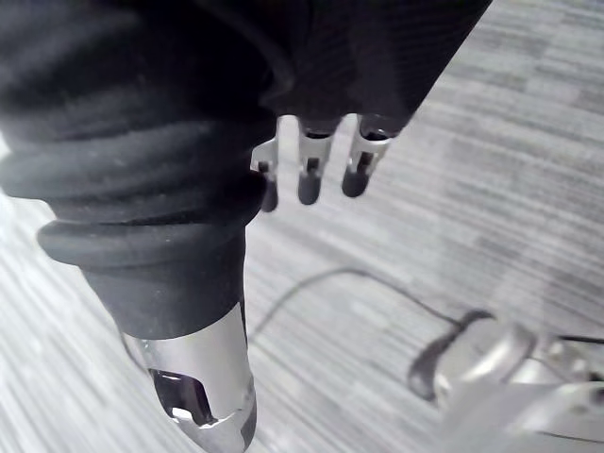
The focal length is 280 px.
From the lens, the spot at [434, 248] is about 555 millimeters away.
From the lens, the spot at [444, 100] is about 580 millimeters away.
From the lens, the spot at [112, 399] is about 778 millimeters away.
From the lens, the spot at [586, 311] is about 468 millimeters away.
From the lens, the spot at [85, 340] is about 847 millimeters away.
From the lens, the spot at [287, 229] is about 679 millimeters away.
